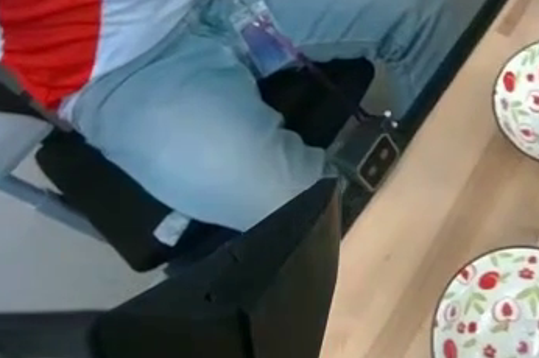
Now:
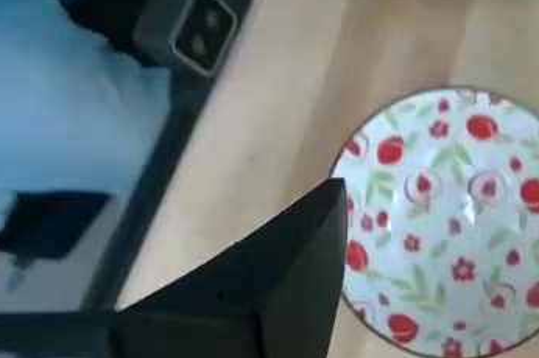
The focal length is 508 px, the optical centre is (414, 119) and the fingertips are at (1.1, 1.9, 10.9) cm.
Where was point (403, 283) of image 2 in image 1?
out of view
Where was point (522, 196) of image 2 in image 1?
out of view
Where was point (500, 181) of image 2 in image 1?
out of view
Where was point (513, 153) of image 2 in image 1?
out of view
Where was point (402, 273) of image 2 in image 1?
out of view
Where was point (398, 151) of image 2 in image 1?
[493, 282]
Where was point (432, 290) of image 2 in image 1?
out of view
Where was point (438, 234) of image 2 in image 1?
[510, 350]
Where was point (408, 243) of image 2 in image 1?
[487, 351]
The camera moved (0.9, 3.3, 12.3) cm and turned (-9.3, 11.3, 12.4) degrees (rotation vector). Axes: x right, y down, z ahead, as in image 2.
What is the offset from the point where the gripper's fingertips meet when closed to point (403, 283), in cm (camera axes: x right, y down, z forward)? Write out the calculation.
Match in image 1: out of view, so can't triangulate
Depth ~ 25.3 cm
Right of the camera = (x - centre x) * depth / focal length = (403 - 414) * 25.3 / 508 = -0.5 cm
Down from the camera = (y - centre y) * depth / focal length = (283 - 119) * 25.3 / 508 = 8.2 cm
From the fingertips = (right, down, depth) - fingertips = (-0.5, 8.2, 25.3) - (1.1, 1.9, 10.9) = (-1.6, 6.3, 14.4) cm
If I closed now, would that point be between the fingertips? no
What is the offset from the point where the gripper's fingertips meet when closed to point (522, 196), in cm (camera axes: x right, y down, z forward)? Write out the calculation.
Match in image 1: out of view, so can't triangulate
Depth ~ 26.3 cm
Right of the camera = (x - centre x) * depth / focal length = (522 - 414) * 26.3 / 508 = 5.6 cm
Down from the camera = (y - centre y) * depth / focal length = (196 - 119) * 26.3 / 508 = 4.0 cm
From the fingertips = (right, down, depth) - fingertips = (5.6, 4.0, 26.3) - (1.1, 1.9, 10.9) = (4.5, 2.1, 15.4) cm
If I closed now, would that point be between the fingertips? no
